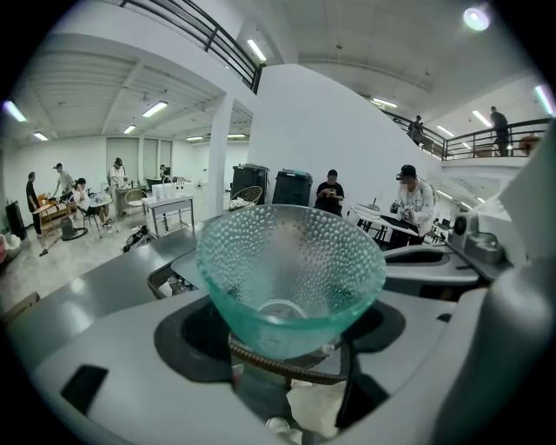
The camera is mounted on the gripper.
Taking 0.9 m as the threshold, is point <362, 157> beyond it from the camera? Yes
Taking 4 m as the threshold, is point <340, 170> beyond it from the camera? No
Taking 3 m as the threshold, is point <334, 197> beyond it from the camera? No
Taking 3 m as the threshold, is point <223, 110> beyond it from the camera? No
Taking 5 m as the threshold, is point <268, 169> beyond it from the camera? No
Taking 1 m as the threshold, is point <274, 110> beyond it from the camera? Yes
Can you tell how far point <248, 109> is from the camera? Roughly is fine. Reply in plain English. The camera is separated from point <248, 109> by 2.3 m.
